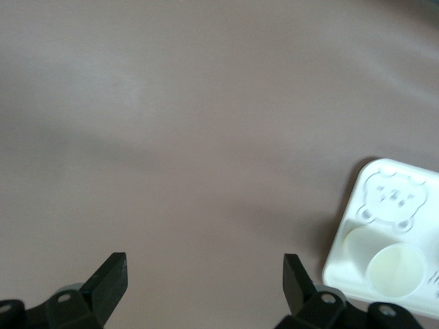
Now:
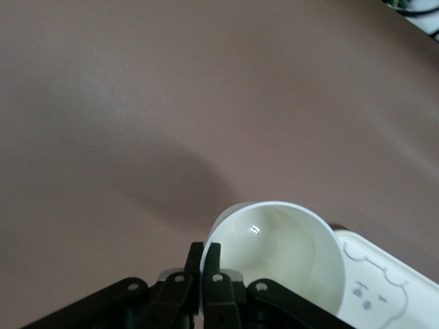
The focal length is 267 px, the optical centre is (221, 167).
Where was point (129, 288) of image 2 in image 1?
on the gripper
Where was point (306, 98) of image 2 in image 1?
[331, 71]
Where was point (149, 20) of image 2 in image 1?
[198, 44]
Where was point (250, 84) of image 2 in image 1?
[288, 73]
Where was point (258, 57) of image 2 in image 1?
[288, 50]
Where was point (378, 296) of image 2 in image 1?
[408, 195]
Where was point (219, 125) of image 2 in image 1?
[273, 110]
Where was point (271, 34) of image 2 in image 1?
[294, 28]
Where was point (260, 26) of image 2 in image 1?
[284, 24]
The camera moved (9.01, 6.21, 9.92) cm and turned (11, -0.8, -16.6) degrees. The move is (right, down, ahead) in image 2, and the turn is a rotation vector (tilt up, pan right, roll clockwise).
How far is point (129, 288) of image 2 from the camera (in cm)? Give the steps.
Same point in image 1: it moves with the camera, so can't triangulate
Depth ~ 10.9 cm
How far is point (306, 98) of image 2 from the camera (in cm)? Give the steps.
Same point in image 1: (331, 71)
Lens distortion: small
Corrected for the turn = (331, 71) rotated by (-11, 0.8, 16.6) degrees = (346, 159)
Shift in y = 159 - 98 = 61 px
Pixels from centre = 159 - 167 = -8 px
Depth = (focal length * move down - pixels from centre * move ahead) / shift = (267 * 6.21 - (-8) * 9.92) / 61 = (1658.07 - (-79.36)) / 61 = 1737.43 / 61 = 28.5 cm
